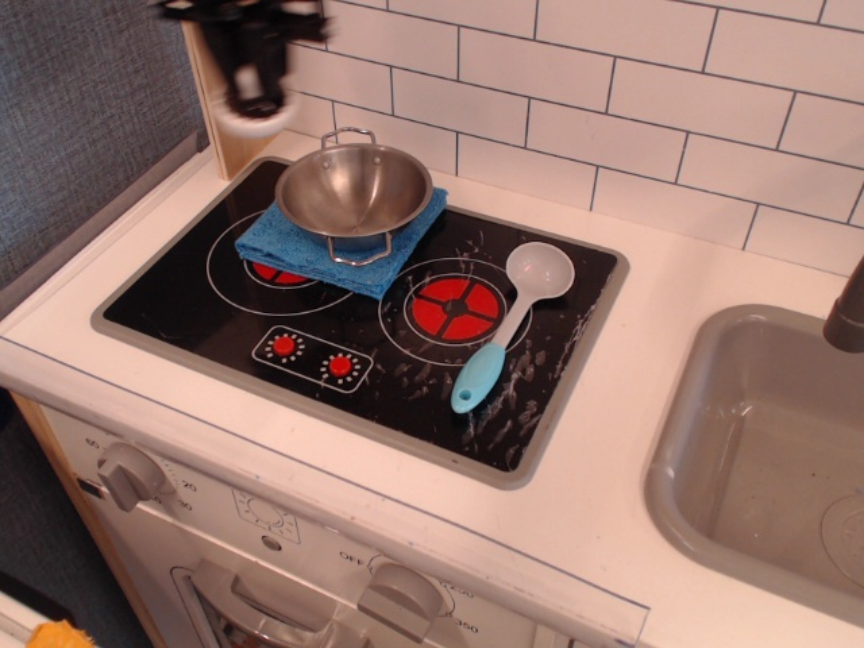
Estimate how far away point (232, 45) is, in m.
0.456
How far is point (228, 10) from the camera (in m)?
0.436
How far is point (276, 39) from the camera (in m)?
0.436
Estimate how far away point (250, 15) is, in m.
0.432
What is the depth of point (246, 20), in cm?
43.0
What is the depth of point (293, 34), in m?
0.432
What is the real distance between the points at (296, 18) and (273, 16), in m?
0.012
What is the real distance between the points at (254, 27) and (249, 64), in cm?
5.6
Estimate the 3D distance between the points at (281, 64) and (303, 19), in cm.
4.6
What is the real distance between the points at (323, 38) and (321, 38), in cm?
0.1
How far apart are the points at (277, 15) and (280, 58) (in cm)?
3.6
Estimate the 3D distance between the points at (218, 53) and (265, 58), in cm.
2.9
